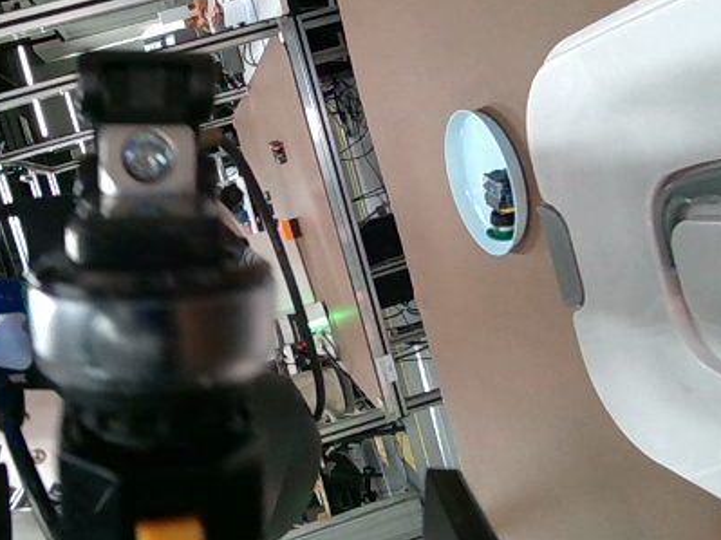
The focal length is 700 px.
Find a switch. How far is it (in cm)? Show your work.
Position in the image: (161, 517)
Edge pixels: (33, 354), (270, 354)
Span in pixels = 270 - 33 = 237 px
Actual span ≈ 7.4 cm
Depth = focal length · actual span / span in pixels = 700 · 7.4 / 237 = 21.9 cm
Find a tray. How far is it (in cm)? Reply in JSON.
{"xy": [700, 118], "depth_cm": 27.2}
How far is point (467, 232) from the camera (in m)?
1.012
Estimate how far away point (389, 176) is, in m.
1.328
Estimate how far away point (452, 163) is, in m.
0.930
